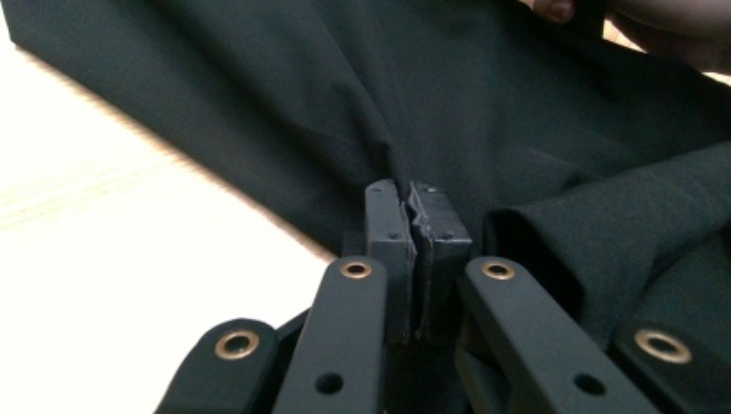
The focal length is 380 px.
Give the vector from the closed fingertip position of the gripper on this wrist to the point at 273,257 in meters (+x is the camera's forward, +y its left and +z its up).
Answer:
(0.019, 0.042, -0.016)

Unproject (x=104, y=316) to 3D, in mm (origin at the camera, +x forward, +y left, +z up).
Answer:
(106, 75, -31)

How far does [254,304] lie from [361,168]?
0.196ft

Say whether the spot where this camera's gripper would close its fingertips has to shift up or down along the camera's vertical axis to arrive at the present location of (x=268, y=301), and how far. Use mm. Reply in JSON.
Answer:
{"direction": "down", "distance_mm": 29}

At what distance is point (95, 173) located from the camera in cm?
12.4

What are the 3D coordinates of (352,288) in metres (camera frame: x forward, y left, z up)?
(0.068, 0.002, -0.015)

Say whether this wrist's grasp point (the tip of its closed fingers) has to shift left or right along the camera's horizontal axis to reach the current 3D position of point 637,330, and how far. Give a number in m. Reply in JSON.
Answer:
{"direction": "right", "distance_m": 0.034}

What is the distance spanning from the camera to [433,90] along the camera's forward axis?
189 mm

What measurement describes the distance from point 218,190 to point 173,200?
0.018 meters

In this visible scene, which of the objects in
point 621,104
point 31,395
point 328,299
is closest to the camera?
point 328,299

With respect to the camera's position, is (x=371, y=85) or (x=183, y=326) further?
(x=371, y=85)

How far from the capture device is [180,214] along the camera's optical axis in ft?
0.416

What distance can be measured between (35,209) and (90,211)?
0.046 ft

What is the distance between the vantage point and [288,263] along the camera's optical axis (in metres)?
0.127

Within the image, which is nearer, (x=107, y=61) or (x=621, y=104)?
(x=107, y=61)

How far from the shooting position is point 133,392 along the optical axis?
9.9cm

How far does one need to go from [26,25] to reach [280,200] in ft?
0.329

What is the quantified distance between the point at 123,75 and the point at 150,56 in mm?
13

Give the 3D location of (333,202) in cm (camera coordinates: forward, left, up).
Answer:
(13.5, 1.2, 0.2)

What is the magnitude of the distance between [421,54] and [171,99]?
0.413ft

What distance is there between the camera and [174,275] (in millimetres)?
117

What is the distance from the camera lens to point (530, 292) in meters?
0.066

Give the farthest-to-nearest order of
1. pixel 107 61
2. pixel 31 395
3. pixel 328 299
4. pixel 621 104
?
pixel 621 104
pixel 107 61
pixel 31 395
pixel 328 299

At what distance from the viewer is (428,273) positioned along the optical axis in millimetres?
83

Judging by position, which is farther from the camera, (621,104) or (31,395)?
(621,104)

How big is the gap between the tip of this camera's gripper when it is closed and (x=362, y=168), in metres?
0.033

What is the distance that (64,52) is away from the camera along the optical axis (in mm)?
124
